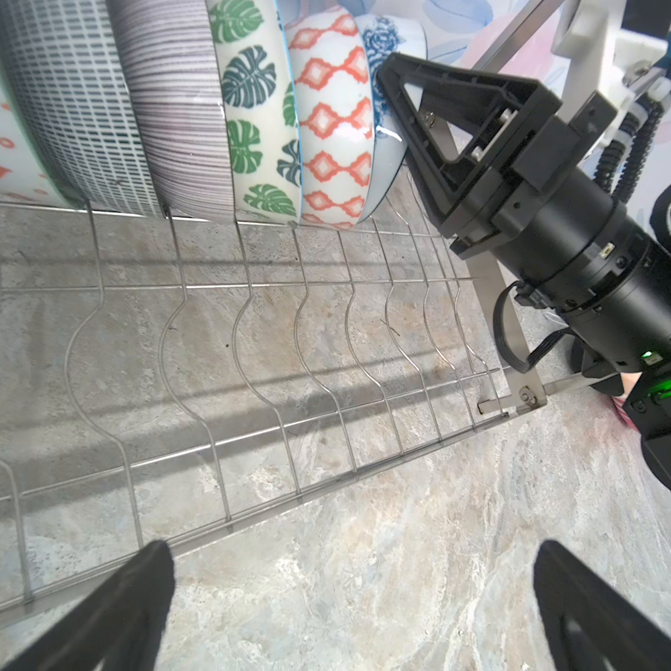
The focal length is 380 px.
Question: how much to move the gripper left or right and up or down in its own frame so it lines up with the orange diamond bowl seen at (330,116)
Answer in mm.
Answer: The sideways and vertical offset from the gripper's axis to the orange diamond bowl seen at (330,116) is 11mm to the left and 99mm up.

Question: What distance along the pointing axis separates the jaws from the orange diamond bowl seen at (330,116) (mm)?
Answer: In the gripper's forward direction, the gap from the tips to the orange diamond bowl seen at (330,116) measures 159mm.

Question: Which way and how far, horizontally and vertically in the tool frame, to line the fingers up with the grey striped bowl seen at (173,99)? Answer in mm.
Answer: To line the gripper up with the grey striped bowl seen at (173,99) in its own frame, it should move 74mm to the left and 103mm up.

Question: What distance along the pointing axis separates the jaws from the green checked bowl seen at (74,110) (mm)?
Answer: In the gripper's forward direction, the gap from the tips to the green checked bowl seen at (74,110) measures 99mm.

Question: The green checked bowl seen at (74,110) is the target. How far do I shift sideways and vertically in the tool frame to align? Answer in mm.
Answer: To line the gripper up with the green checked bowl seen at (74,110) in its own frame, it should move 102mm to the left and 98mm up.

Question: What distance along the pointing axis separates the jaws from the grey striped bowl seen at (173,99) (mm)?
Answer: In the gripper's forward direction, the gap from the tips to the grey striped bowl seen at (173,99) measures 119mm.

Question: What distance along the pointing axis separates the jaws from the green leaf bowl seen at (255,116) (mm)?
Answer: In the gripper's forward direction, the gap from the tips to the green leaf bowl seen at (255,116) measures 135mm.

